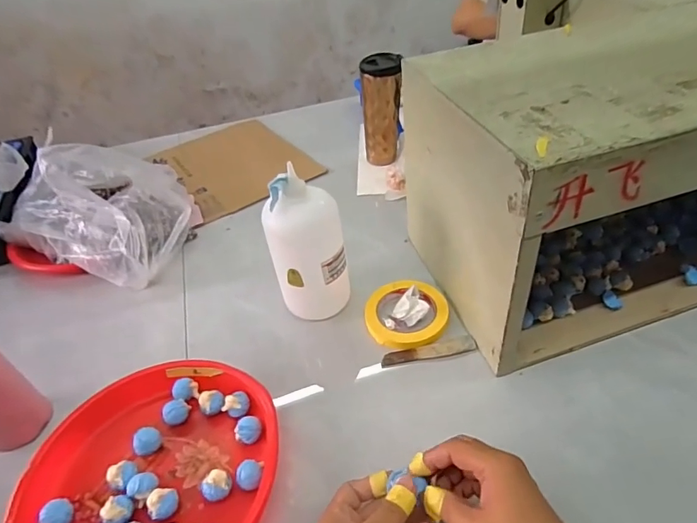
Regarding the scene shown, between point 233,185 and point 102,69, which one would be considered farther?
point 102,69

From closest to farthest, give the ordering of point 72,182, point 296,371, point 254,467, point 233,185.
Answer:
point 254,467 → point 296,371 → point 72,182 → point 233,185

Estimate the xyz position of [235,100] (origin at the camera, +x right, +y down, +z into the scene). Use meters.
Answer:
(-0.511, -0.730, 2.120)

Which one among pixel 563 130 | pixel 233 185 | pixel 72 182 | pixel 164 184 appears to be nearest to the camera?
pixel 563 130

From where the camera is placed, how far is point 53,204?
2.456ft

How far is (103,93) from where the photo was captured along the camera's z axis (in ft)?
6.26

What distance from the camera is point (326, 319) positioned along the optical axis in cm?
62.9

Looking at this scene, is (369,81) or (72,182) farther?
(369,81)

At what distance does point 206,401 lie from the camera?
52.9cm

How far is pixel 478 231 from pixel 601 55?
0.25 meters

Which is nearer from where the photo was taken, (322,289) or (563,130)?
(563,130)

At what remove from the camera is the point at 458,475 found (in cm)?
41.2

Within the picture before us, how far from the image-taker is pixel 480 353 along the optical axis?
558 mm

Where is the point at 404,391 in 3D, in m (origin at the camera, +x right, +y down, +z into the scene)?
(0.066, 0.151, 0.531)

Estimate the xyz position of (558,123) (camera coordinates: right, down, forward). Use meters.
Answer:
(0.186, -0.122, 0.396)

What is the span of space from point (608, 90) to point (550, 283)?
0.26 metres

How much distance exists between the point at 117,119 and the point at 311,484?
1.92 m

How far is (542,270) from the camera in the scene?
2.014 ft

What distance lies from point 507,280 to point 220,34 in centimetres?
195.7

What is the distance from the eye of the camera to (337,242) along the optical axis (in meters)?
0.57

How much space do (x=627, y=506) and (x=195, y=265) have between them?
64.6 cm

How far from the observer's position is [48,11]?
172.6 centimetres

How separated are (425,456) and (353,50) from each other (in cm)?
203.2
